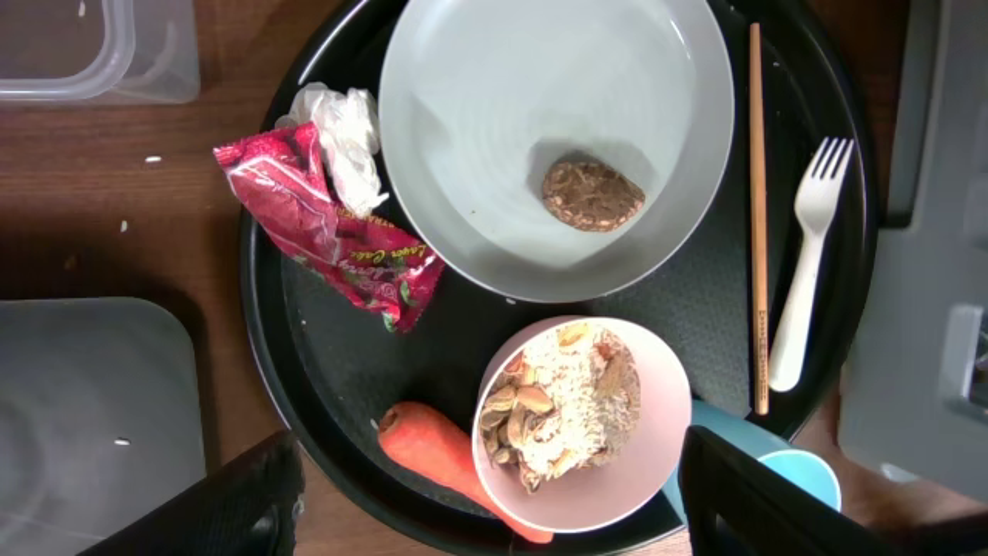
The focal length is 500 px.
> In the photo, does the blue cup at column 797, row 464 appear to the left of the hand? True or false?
false
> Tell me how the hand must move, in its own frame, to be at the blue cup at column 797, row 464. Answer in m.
0.157 m right, 0.128 m down, 0.118 m forward
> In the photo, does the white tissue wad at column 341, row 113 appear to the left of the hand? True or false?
true
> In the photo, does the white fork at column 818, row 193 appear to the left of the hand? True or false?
false
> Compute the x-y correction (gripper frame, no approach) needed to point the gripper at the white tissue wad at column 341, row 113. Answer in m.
0.067 m left, 0.040 m up
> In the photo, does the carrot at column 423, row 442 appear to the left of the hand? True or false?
true
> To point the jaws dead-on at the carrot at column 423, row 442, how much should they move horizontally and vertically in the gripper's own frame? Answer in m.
0.036 m left, 0.116 m down
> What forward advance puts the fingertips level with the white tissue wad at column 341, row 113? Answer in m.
approx. 0.157 m
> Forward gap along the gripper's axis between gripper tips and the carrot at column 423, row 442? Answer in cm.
approx. 12.2 cm
